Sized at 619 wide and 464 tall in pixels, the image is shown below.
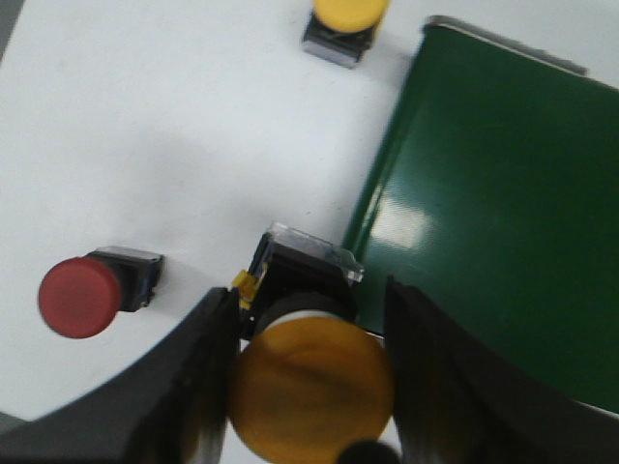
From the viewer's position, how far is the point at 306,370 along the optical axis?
10.3cm

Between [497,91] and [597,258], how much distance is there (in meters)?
0.097

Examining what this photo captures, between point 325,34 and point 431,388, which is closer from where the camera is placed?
point 431,388

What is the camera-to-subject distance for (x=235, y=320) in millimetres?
121

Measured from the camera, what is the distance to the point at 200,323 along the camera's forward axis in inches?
3.93

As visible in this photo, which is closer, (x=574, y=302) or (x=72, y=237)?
(x=574, y=302)

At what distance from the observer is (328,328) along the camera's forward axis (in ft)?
0.351

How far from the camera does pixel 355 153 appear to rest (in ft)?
0.991

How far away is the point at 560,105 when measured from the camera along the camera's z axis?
0.235 metres

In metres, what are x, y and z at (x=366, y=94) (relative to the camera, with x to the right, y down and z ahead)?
(0.035, -0.074, 0.301)

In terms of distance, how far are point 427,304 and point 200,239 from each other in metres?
0.214

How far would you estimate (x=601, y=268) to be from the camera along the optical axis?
23.9 cm

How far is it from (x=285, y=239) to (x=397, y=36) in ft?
0.639

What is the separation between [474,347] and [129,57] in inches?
11.07

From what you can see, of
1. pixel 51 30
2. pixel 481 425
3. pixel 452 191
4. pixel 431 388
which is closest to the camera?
pixel 481 425

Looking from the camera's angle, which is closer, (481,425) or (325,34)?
(481,425)

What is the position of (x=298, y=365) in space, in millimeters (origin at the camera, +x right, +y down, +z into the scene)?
(-3, 34, 103)

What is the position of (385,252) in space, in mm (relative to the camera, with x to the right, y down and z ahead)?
(38, 21, 237)

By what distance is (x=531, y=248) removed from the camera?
0.238 meters

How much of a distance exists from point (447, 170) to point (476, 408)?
177mm

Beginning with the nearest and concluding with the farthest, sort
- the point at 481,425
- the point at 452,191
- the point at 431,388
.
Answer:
the point at 481,425 → the point at 431,388 → the point at 452,191

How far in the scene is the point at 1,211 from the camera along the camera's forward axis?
0.988ft

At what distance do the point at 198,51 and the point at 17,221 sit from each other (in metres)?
0.157
